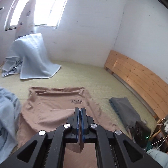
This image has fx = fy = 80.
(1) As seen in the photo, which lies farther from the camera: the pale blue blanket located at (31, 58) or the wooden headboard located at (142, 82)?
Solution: That would be the wooden headboard.
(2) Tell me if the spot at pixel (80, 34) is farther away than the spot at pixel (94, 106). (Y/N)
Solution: Y
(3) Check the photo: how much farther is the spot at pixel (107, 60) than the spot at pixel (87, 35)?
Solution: My estimate is 39.8 cm.
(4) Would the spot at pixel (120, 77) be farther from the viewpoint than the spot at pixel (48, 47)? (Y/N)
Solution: Y
